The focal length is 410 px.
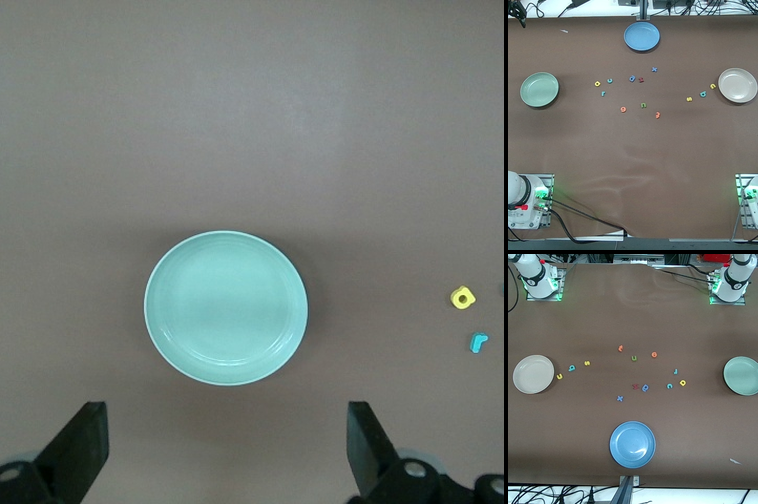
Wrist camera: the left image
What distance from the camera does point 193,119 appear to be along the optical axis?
0.47m

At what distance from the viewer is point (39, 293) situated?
1.698ft

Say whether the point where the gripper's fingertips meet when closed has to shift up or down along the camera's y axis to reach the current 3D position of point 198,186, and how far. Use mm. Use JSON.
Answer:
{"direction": "up", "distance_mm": 142}

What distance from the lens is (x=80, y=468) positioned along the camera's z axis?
0.416 feet

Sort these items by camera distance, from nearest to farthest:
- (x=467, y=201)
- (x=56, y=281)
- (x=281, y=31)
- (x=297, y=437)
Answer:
(x=281, y=31)
(x=467, y=201)
(x=56, y=281)
(x=297, y=437)

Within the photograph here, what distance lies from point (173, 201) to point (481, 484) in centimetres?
43.7

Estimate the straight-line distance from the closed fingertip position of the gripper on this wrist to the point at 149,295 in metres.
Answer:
0.35

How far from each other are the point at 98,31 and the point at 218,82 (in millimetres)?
144

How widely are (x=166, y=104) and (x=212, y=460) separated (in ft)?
1.55

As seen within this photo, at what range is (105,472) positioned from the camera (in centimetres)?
57.0

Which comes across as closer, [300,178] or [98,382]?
[300,178]

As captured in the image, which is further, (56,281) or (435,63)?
(56,281)

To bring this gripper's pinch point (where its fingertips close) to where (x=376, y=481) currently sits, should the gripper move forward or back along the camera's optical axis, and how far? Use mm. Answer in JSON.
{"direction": "back", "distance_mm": 50}

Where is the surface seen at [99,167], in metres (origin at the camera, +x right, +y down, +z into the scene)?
(-0.181, -0.100, 0.483)

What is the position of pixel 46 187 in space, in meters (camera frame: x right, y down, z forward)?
(-0.248, -0.078, 0.489)

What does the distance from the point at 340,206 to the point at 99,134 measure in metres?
0.29

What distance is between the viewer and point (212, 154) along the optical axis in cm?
47.7

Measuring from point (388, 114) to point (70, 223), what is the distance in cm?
39.8

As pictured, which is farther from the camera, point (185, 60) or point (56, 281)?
point (56, 281)

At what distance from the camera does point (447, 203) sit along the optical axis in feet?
1.59

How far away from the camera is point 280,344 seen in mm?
513

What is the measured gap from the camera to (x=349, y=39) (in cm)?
44.8

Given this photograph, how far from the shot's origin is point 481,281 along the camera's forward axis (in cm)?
50.2

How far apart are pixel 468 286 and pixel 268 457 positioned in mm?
353

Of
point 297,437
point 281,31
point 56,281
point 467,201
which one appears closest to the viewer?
point 281,31

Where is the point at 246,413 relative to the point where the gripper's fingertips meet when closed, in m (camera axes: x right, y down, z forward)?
(0.002, 0.156, 0.384)

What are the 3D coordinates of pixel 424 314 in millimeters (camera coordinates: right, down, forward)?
(219, 79, 513)
